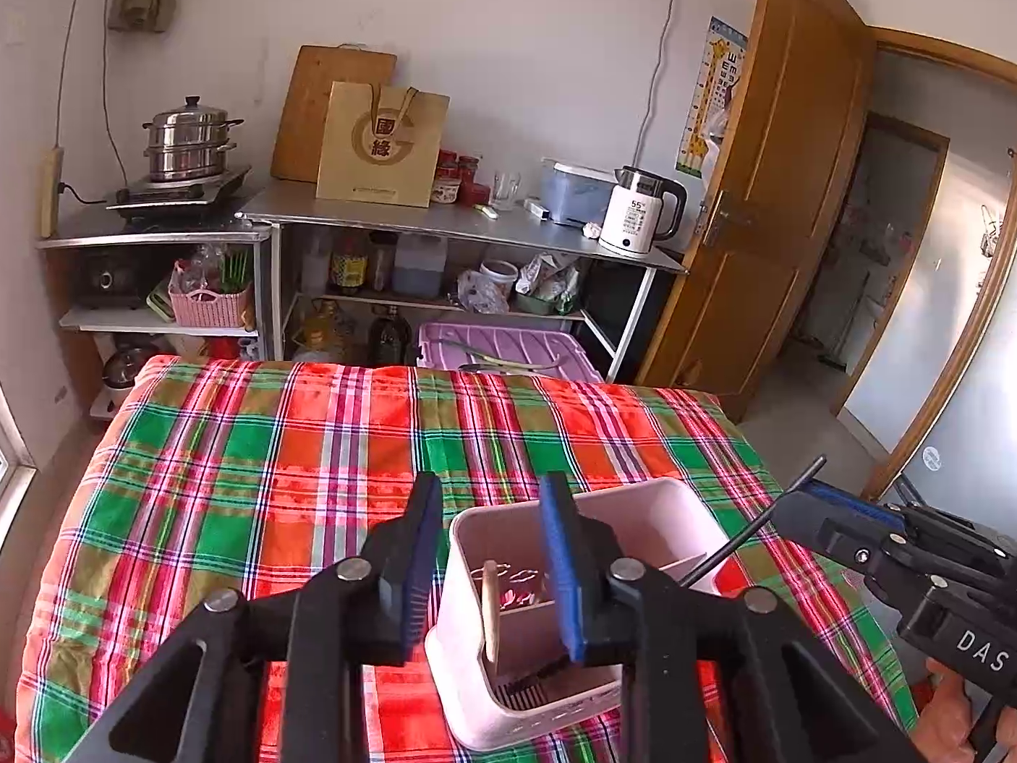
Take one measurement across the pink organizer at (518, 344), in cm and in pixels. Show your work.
Actual size ≈ 54.5 cm
Edges: (417, 343), (587, 358)
Size in the image = sqrt((587 - 417)^2 + (358 - 343)^2) = 171 px
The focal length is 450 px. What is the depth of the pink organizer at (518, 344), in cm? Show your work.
Distance from the camera = focal length * actual size / size in the image = 450 * 54.5 / 171 = 143.4 cm
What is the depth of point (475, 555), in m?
0.208
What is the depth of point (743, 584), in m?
0.340
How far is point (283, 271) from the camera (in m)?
1.034
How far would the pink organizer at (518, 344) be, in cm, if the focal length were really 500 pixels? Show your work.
Distance from the camera = focal length * actual size / size in the image = 500 * 54.5 / 171 = 159.4 cm
